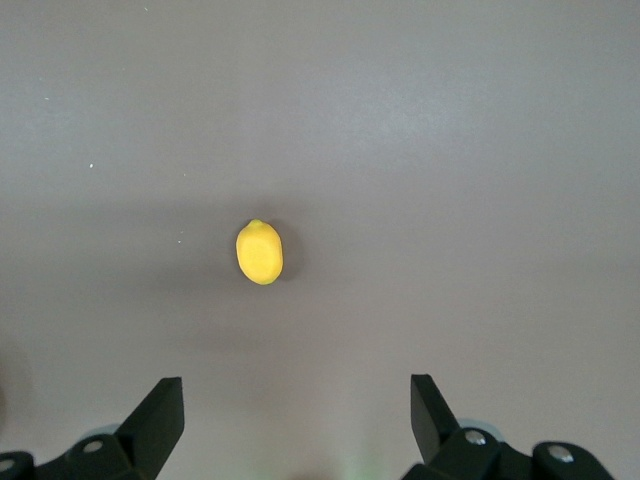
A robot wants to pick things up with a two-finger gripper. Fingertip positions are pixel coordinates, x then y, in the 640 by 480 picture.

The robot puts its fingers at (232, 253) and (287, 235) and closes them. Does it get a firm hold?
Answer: Yes

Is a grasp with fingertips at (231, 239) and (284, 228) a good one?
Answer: Yes

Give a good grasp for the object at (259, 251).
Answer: [[233, 252], [290, 249]]

